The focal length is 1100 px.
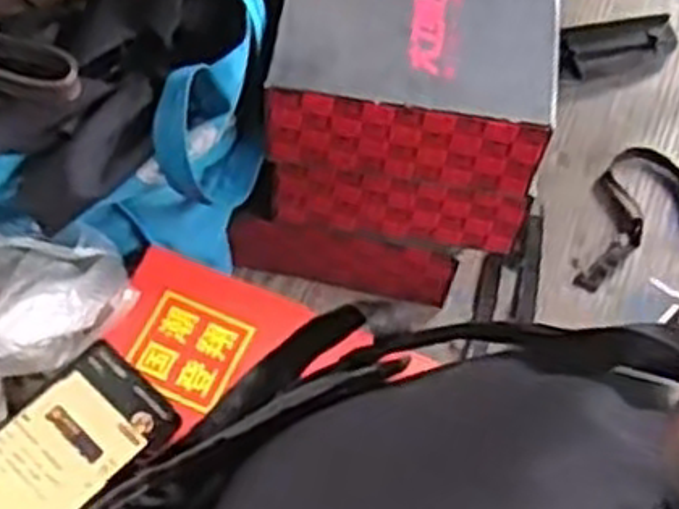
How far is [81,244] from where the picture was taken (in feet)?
2.119

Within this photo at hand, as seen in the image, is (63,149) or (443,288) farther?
(443,288)

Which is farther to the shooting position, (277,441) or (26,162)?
(26,162)

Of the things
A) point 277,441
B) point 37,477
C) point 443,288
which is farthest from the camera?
point 443,288

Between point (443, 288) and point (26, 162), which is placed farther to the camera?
point (443, 288)

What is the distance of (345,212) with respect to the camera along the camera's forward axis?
0.723m

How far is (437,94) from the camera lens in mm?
622

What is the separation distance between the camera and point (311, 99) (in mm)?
622

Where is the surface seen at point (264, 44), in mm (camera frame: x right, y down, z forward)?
(-44, -122, 635)

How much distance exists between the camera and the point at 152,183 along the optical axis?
0.649 metres

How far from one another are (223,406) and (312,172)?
15.9cm

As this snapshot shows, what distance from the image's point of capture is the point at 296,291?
0.793m

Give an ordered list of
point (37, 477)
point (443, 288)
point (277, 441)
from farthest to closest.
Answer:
point (443, 288) > point (37, 477) > point (277, 441)

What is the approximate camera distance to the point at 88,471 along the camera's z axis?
59.8 centimetres

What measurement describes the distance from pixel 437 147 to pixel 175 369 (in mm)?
200

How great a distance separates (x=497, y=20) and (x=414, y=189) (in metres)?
0.115

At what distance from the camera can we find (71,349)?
0.632m

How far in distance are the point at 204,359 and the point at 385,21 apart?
224 millimetres

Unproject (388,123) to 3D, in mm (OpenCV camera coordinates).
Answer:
(28, -74, 627)

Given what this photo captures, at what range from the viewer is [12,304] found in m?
0.595

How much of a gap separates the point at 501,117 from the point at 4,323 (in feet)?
0.968

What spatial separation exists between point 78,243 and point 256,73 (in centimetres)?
14.5

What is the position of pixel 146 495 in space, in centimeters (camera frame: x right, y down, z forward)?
(-8.9, 11.1, 50.8)
